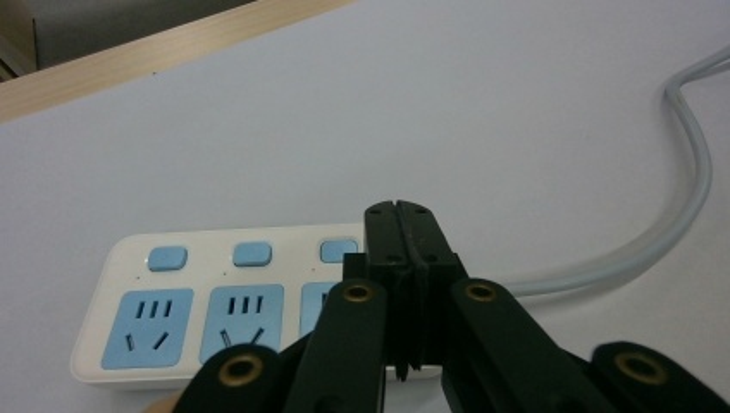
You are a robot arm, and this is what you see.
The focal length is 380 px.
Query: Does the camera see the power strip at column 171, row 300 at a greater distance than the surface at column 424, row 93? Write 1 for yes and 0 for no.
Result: 0
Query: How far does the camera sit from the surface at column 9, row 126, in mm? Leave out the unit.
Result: 284
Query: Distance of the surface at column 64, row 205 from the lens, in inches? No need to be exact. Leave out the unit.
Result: 9
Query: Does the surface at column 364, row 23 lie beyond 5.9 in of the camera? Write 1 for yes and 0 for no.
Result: 1
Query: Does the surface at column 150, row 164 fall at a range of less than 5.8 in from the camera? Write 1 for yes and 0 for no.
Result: 0
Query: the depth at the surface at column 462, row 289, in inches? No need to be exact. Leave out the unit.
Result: 3
